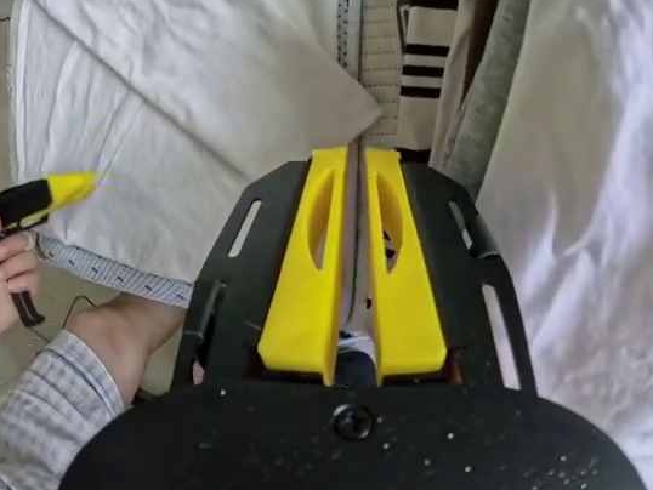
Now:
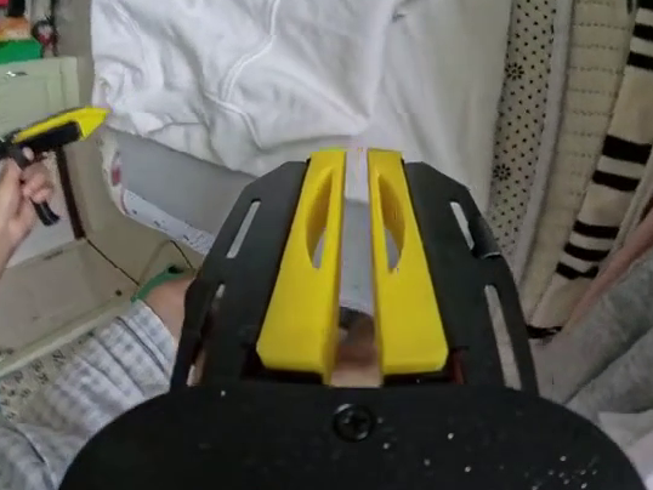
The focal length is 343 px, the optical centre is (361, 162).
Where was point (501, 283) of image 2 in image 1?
on the gripper
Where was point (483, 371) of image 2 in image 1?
on the gripper
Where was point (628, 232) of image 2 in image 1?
hidden
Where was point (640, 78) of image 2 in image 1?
[410, 103]
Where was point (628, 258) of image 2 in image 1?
hidden
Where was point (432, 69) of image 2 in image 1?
[265, 114]
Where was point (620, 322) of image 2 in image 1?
hidden
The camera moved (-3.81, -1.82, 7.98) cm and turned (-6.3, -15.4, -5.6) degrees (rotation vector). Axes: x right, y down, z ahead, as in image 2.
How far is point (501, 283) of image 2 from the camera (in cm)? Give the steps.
In image 1: it moves with the camera, so can't triangulate
Estimated depth ~ 7.3 cm
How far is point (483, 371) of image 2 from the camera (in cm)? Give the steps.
In image 1: it moves with the camera, so can't triangulate
Estimated depth ~ 5.5 cm
